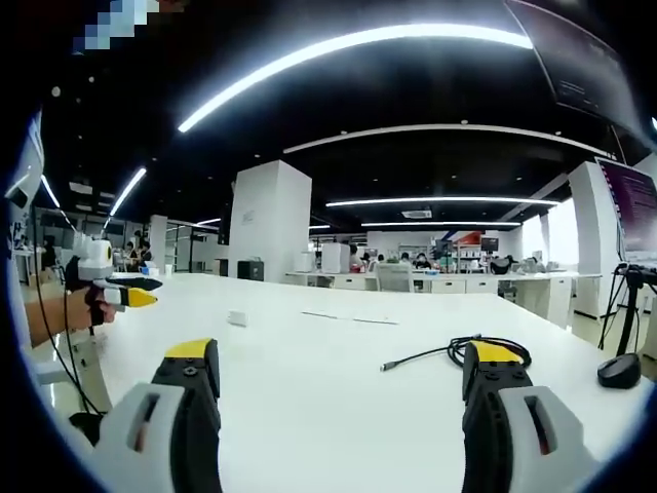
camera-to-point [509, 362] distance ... 0.07 metres.
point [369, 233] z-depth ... 5.90 metres.
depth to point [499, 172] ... 3.18 metres.
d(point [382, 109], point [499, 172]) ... 2.75 metres.
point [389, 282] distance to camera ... 2.23 metres.
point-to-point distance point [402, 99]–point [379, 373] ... 2.72 metres.
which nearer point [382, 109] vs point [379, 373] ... Point [379, 373].
